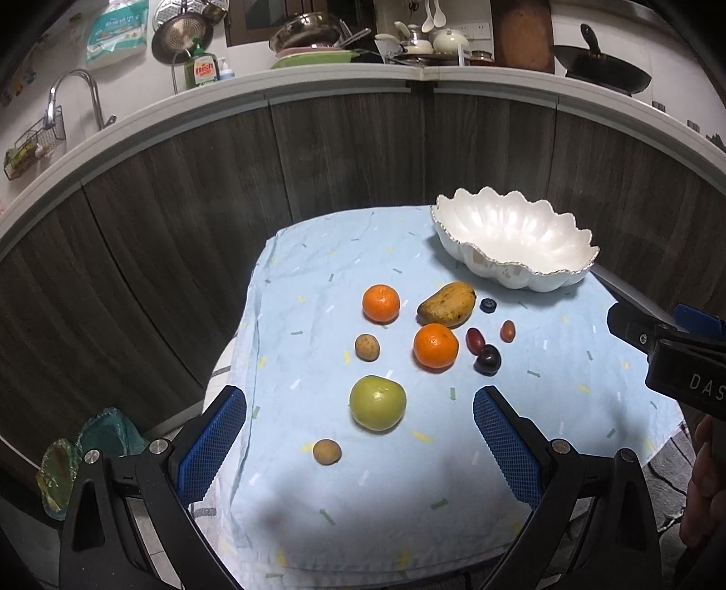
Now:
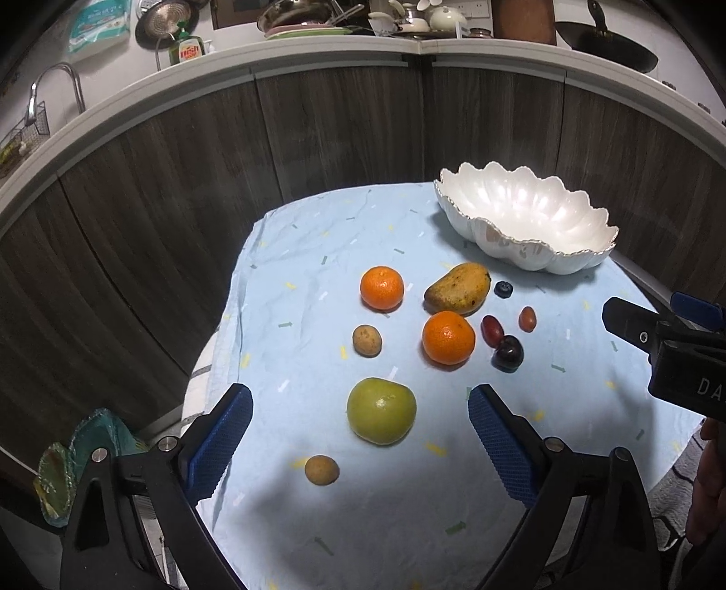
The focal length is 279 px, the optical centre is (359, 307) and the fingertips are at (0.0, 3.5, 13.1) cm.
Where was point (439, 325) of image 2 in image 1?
[427, 335]
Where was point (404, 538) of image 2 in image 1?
[394, 512]
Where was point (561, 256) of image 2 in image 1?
[540, 276]
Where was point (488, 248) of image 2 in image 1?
[475, 269]
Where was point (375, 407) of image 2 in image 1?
[373, 398]
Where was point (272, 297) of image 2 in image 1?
[285, 308]
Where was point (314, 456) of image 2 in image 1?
[321, 440]
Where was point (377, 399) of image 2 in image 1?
[374, 391]
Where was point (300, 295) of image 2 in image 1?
[309, 308]
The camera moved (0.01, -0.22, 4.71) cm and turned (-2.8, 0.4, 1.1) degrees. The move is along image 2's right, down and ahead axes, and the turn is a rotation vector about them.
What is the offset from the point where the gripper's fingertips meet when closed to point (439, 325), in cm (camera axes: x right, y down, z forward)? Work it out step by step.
Match in image 1: (427, 335)
Lens distortion: small
Corrected for the turn = (427, 335) rotated by (2.8, -0.4, -1.1) degrees = (425, 320)
Shift in x = 425 - 439 = -14 px
Pixels from centre = 425 - 359 = 66 px
Depth = (focal length * move right - pixels from centre * move ahead) / shift = (279 * 0.01 - 66 * 4.71) / (-14) = (2.79 - 310.86) / (-14) = -308.07 / (-14) = 22.0 cm
Right of the camera: about 6.5 cm
Down from the camera: about 1.4 cm
From the fingertips = (right, down, depth) - fingertips = (6.5, 1.4, 22.0) - (0.0, 3.5, 13.1) = (6.5, -2.1, 8.9) cm
Between the fingers? no
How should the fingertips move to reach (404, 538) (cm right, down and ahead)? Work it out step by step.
Match in image 1: (394, 512)
Lens distortion: too large to triangulate
Estimated depth: about 13.4 cm
Right of the camera: about 3.0 cm
Down from the camera: about 15.0 cm
From the fingertips = (right, down, depth) - fingertips = (3.0, 15.0, 13.4) - (0.0, 3.5, 13.1) = (3.0, 11.5, 0.3) cm
Between the fingers? no
